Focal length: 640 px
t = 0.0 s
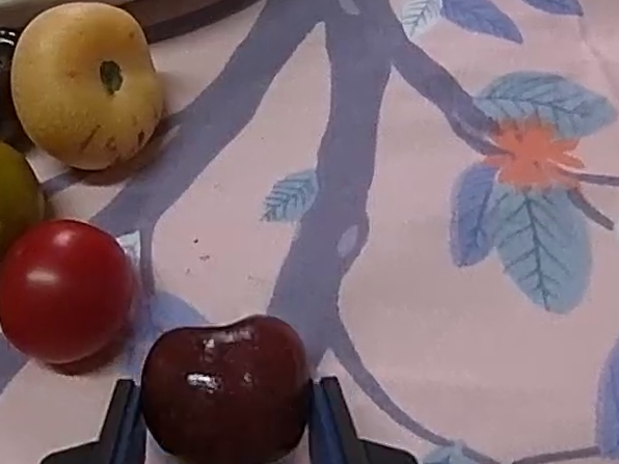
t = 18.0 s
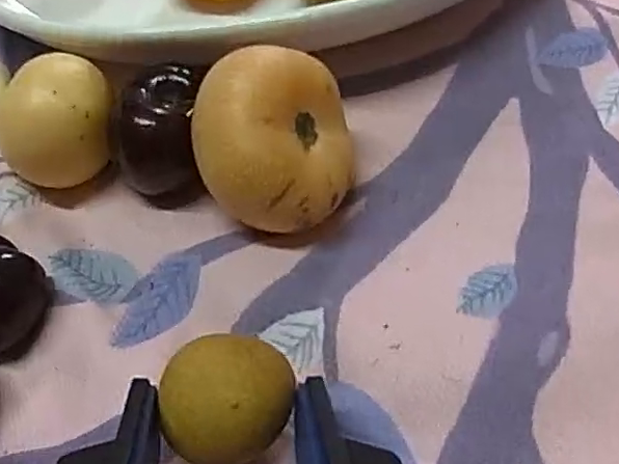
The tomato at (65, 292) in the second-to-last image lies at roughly 13.3 cm from the camera.
